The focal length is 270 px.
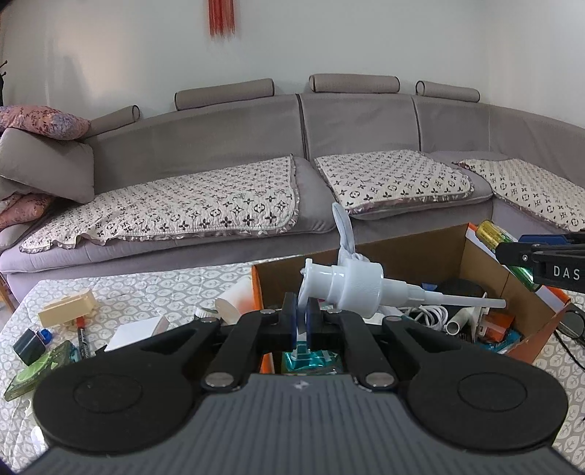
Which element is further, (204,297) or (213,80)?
(213,80)

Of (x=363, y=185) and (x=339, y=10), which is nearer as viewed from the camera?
(x=363, y=185)

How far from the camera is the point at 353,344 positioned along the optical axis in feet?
0.254

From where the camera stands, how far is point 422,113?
3.898 ft

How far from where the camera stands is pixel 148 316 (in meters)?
0.282

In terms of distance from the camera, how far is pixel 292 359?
15.8 centimetres

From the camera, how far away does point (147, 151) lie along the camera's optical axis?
1.045 m

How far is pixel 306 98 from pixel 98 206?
3.152 feet

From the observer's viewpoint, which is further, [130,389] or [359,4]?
[359,4]

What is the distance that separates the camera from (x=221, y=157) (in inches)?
44.29

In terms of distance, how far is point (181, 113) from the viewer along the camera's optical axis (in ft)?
3.353

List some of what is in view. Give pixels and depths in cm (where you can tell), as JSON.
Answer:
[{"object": "blue cap", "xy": [46, 335]}, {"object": "leaf-patterned tablecloth", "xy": [146, 289], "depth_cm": 32.6}, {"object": "teal packet", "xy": [311, 360], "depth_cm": 15.9}, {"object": "white box", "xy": [137, 331], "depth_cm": 22.2}, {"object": "green translucent case", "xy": [35, 371]}, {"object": "cardboard box", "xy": [402, 252], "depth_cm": 24.9}]

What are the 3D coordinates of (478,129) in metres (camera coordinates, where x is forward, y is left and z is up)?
(1.256, -1.010, 0.618)

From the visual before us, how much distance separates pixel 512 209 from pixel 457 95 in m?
0.840

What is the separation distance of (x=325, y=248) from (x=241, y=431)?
26.60 inches

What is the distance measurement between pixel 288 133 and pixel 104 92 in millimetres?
954

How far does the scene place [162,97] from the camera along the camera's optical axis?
3.332 ft

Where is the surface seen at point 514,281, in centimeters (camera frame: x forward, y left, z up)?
(19.4, -19.5, -4.2)
